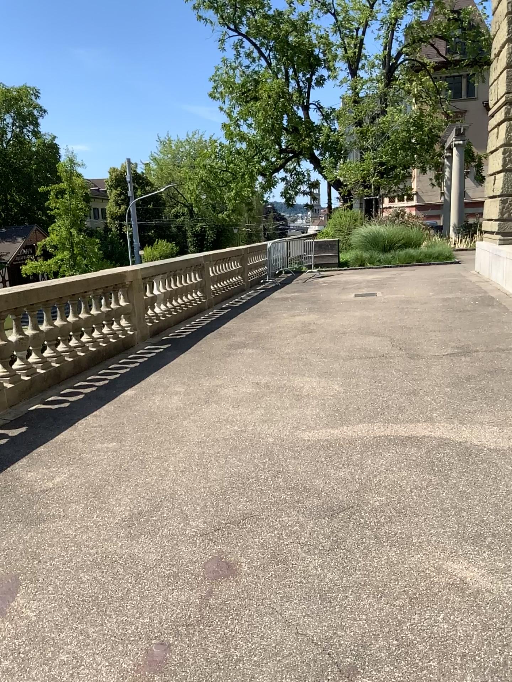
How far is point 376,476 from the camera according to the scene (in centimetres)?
331

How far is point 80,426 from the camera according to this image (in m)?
4.81

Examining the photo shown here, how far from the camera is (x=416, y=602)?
87.0 inches

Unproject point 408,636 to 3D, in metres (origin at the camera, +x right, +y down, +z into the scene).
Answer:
(0.55, 1.09, 2.03)

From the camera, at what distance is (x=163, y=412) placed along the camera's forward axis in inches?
194

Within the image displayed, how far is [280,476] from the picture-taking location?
344 cm

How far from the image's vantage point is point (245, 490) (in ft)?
10.9

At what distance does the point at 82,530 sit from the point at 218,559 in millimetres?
835

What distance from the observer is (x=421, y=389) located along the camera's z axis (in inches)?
184

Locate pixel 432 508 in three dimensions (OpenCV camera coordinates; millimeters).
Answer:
(902, 894, 2889)

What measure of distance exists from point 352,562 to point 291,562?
0.27 m

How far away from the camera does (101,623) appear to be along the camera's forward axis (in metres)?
2.25

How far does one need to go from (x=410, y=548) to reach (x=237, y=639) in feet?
3.04

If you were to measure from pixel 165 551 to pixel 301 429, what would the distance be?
167cm

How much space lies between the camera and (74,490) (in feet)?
11.5

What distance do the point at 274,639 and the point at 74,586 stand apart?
986mm

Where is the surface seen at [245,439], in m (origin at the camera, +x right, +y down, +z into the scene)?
(-0.07, 0.77, 4.12)
